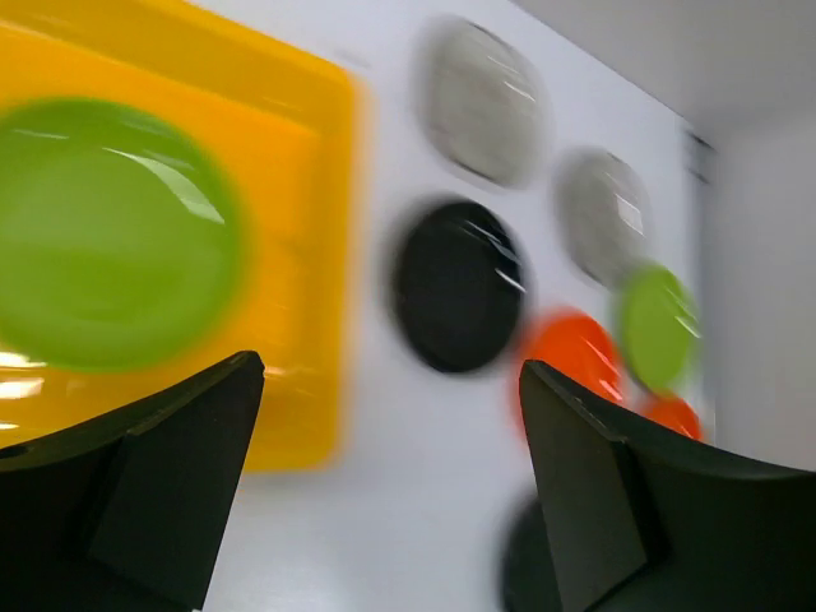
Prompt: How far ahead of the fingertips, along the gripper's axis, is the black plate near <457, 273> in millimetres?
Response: about 206 mm

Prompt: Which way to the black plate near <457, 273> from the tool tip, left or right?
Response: right

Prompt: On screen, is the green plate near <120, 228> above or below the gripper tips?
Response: above

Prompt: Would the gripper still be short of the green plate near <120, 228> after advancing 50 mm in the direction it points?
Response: yes

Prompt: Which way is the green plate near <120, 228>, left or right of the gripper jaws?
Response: left

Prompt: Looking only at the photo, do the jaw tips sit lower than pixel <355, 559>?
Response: no

